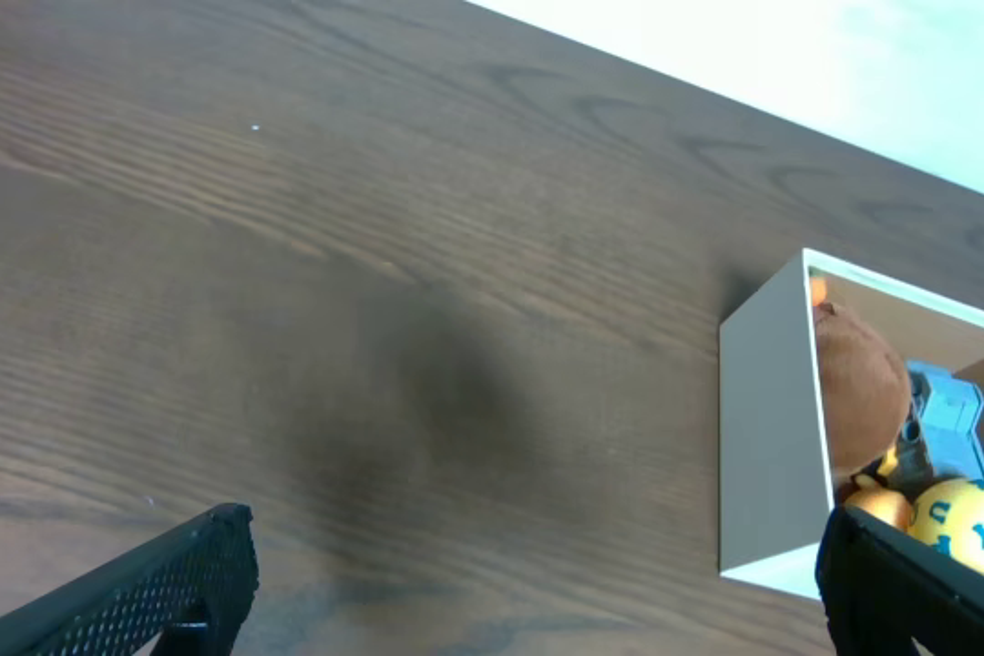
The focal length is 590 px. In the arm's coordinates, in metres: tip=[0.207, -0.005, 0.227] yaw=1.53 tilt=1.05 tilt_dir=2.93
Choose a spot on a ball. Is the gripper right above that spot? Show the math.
Ball: at (972, 520)
Going straight down, the gripper lands at: (384, 649)
Offset right in the picture ≈ 0.288 m
Offset up in the picture ≈ 0.059 m
Picture right, in the arm's axes = (cos(yaw), sin(yaw)) = (cos(1.53), sin(1.53)) = (0.041, 0.999)
Picture up, in the arm's axes = (-sin(yaw), cos(yaw)) = (-0.999, 0.041)
Move = offset right × picture right + offset up × picture up = 0.288 × (0.041, 0.999) + 0.059 × (-0.999, 0.041) = (-0.047, 0.290) m
New position = tip + move = (0.207, -0.005) + (-0.047, 0.290) = (0.160, 0.285) m
Distance to move = √((-0.047)² + 0.290²) = 0.294 m
Lined up (within 0.02 m)? 0.294 ≥ 0.02, so no
